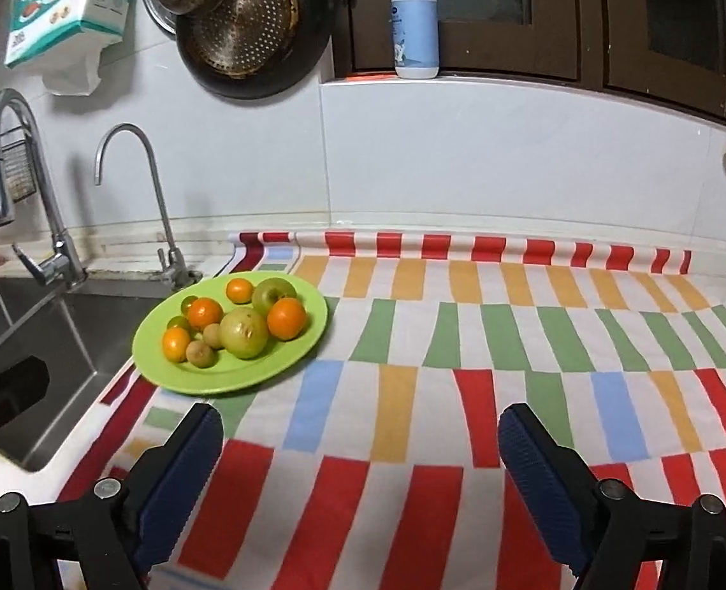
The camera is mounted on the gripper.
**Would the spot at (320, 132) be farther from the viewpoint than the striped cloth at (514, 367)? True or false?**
True.

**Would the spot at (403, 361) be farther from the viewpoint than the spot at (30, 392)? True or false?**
True.

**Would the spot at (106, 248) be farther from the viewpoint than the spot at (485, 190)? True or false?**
True.

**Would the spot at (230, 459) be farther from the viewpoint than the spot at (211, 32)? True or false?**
False.

